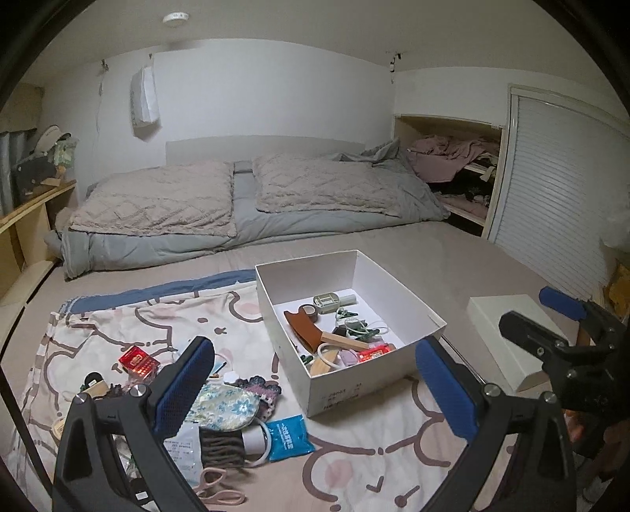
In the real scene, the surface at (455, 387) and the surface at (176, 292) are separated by 62.3cm, point to point.
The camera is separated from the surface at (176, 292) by 54.6cm.
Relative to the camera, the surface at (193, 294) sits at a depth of 54.5cm.
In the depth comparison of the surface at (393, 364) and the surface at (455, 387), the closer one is the surface at (455, 387).
